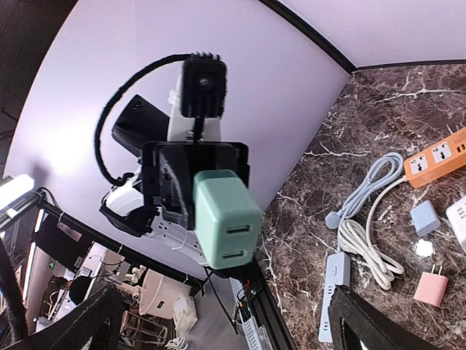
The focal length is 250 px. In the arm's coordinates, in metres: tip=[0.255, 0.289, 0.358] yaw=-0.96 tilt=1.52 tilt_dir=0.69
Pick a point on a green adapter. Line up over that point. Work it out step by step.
Green adapter: at (228, 215)
Where the gripper would land: (442, 341)
Error right in the picture ~ 0.015 m, after correcting for the viewing angle (in raw pixels, the point is left of the landing spot)
Error up in the picture ~ 0.036 m
Picture right, in the arm's axes = (cos(yaw), sin(yaw)) = (cos(-0.96), sin(-0.96)) = (0.574, -0.819)
Picture up, in the arm's axes = (-sin(yaw), cos(yaw)) = (0.819, 0.574)
Move = error right * picture right + error up * picture up = 0.015 * (0.574, -0.819) + 0.036 * (0.819, 0.574) = (0.038, 0.008) m
Goal = tip + move = (0.255, 0.289) + (0.038, 0.008) = (0.293, 0.297) m
Length of the move = sqrt(0.038**2 + 0.008**2) = 0.039 m
Lined up before the move (within 0.02 m)? 0.039 >= 0.02, so no
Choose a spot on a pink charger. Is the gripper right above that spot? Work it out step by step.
Pink charger: at (432, 284)
Where the gripper would land: (442, 341)
Error right in the picture ~ 0.029 m, after correcting for the viewing angle (in raw pixels, the point is left of the landing spot)
Error up in the picture ~ 0.077 m
Picture right, in the arm's axes = (cos(yaw), sin(yaw)) = (cos(-0.96), sin(-0.96)) = (0.574, -0.819)
Picture up, in the arm's axes = (-sin(yaw), cos(yaw)) = (0.819, 0.574)
Move = error right * picture right + error up * picture up = 0.029 * (0.574, -0.819) + 0.077 * (0.819, 0.574) = (0.080, 0.020) m
Goal = tip + move = (0.255, 0.289) + (0.080, 0.020) = (0.335, 0.309) m
Length of the move = sqrt(0.080**2 + 0.020**2) = 0.082 m
Lined up (within 0.02 m)? 0.082 >= 0.02, so no
